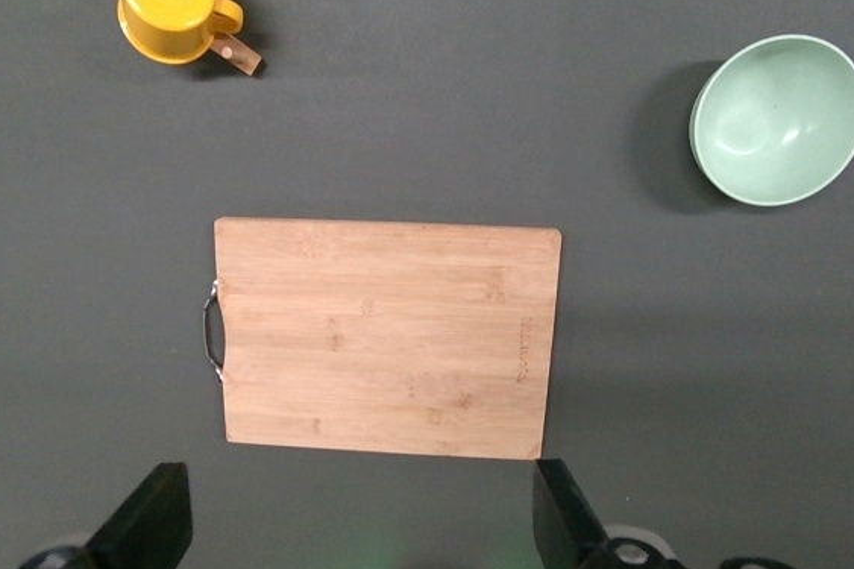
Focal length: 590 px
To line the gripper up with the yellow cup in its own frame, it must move 233mm up.
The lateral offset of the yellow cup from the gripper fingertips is 159mm left.
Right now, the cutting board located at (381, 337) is 417mm from the gripper tips.
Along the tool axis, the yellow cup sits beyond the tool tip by 288mm.
